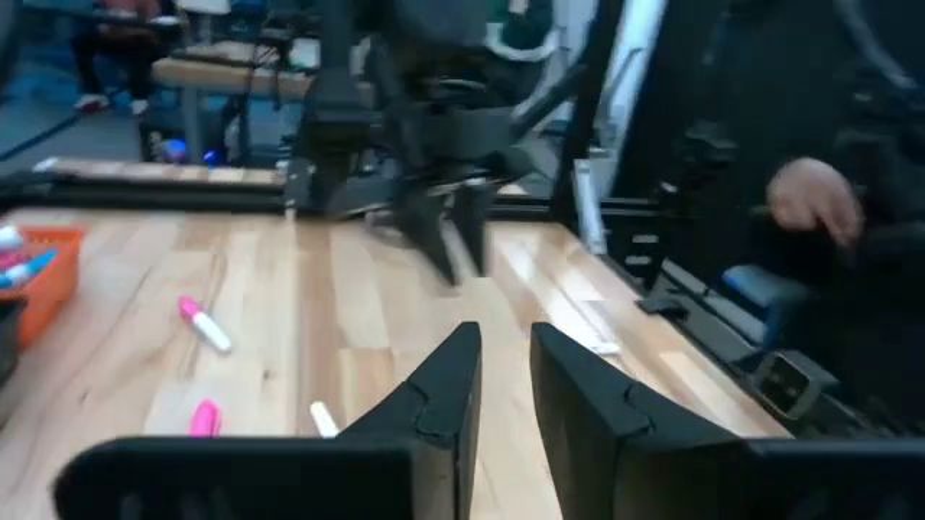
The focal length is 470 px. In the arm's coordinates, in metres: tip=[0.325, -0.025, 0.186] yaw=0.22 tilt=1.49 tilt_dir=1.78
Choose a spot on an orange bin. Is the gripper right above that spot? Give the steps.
Orange bin: at (46, 293)
Spot straight below the gripper: below the picture
Gap right in the picture ≈ -0.327 m
Gap up in the picture ≈ 0.226 m
Picture right, in the arm's axes = (cos(yaw), sin(yaw)) = (cos(0.22), sin(0.22)) = (0.976, 0.218)
Picture up, in the arm's axes = (-sin(yaw), cos(yaw)) = (-0.218, 0.976)
Move = gap right * picture right + gap up * picture up = -0.327 * (0.976, 0.218) + 0.226 * (-0.218, 0.976) = (-0.368, 0.149) m
Target = tip + move = (0.325, -0.025) + (-0.368, 0.149) = (-0.043, 0.124) m
Length of the move = sqrt((-0.368)^2 + 0.149^2) = 0.397 m
Lined up (within 0.02 m)? 0.397 >= 0.02, so no
